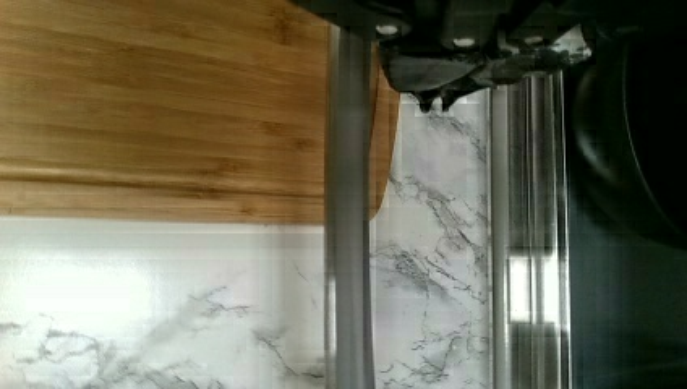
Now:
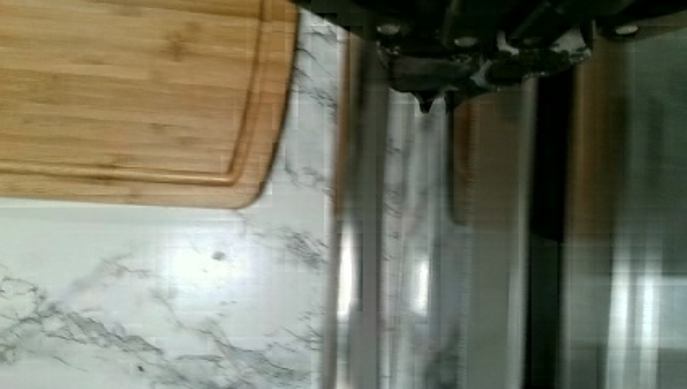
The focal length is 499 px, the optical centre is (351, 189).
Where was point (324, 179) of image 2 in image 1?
[426, 189]
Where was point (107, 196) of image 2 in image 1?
[211, 214]
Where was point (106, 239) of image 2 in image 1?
[193, 269]
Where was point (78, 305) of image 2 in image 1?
[159, 361]
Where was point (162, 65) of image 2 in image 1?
[270, 48]
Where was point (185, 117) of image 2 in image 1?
[299, 114]
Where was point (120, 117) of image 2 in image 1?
[223, 111]
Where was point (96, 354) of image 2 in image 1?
out of view
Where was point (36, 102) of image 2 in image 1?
[107, 84]
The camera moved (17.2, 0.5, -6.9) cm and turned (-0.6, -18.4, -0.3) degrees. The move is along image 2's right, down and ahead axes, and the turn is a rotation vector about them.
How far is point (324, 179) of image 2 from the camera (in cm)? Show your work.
In image 1: (426, 189)
Lens distortion: small
With the camera's turn undone = (426, 189) rotated by (0.6, 18.4, 0.3) degrees = (605, 184)
Parallax in x = 605 − 324 = 281 px
Pixels from centre = 605 − 351 = 254 px
Depth = (focal length × move right − pixels from centre × move ahead) ÷ parallax = (499 × 17.2 − 254 × (-6.9)) ÷ 281 = (8582.8 − (-1752.6)) ÷ 281 = 10335.4 ÷ 281 = 36.8 cm
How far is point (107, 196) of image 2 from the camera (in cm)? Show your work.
In image 1: (211, 214)
Lens distortion: small
With the camera's turn undone = (211, 214) rotated by (0.6, 18.4, 0.3) degrees = (375, 208)
Parallax in x = 375 − 107 = 268 px
Pixels from centre = 375 − 351 = 24 px
Depth = (focal length × move right − pixels from centre × move ahead) ÷ parallax = (499 × 17.2 − 24 × (-6.9)) ÷ 268 = (8582.8 − (-165.6)) ÷ 268 = 8748.4 ÷ 268 = 32.6 cm
